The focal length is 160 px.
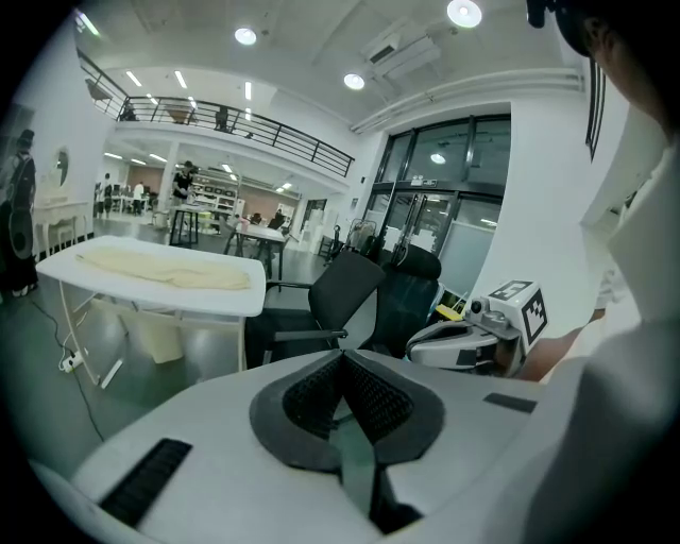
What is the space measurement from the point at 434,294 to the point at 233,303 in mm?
1167

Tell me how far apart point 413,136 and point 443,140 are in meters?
0.950

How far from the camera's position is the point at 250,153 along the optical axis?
358.6 centimetres

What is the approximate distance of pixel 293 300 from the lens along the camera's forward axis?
2249 millimetres

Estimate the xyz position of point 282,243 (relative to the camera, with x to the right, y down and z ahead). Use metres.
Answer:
(-0.806, -0.372, 2.117)

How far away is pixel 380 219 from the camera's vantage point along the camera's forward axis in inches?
165.46

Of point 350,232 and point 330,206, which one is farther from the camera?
point 330,206

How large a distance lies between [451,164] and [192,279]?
443.9 cm

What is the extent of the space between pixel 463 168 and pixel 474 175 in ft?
0.928

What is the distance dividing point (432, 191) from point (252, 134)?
5191 mm

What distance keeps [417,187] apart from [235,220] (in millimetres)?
5376

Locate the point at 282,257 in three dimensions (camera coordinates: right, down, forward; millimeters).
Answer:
(-822, -186, 2168)

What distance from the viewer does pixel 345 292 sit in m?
0.872

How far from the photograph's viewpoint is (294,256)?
461.3 centimetres

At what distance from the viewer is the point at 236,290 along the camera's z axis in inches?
23.66

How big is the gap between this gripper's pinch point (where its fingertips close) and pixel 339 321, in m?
0.708

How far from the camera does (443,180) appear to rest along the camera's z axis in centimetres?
289.3

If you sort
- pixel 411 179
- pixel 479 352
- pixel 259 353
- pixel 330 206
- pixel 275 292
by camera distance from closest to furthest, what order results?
pixel 479 352 → pixel 259 353 → pixel 275 292 → pixel 411 179 → pixel 330 206

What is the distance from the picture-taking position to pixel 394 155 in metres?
4.185

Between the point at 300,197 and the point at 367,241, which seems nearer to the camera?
the point at 367,241

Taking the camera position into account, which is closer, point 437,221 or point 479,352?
point 479,352

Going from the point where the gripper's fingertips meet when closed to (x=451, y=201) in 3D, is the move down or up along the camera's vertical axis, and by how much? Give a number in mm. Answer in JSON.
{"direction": "up", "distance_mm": 1420}

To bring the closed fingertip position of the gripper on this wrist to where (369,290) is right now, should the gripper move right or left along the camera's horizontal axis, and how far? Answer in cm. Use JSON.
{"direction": "right", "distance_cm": 12.9}

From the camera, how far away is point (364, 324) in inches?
92.15

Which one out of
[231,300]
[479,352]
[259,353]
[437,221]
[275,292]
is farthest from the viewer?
[437,221]

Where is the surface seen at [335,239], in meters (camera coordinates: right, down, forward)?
(-0.153, -0.846, 4.274)

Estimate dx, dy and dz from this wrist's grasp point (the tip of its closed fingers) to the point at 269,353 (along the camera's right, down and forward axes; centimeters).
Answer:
(-30.6, 29.0, 48.5)
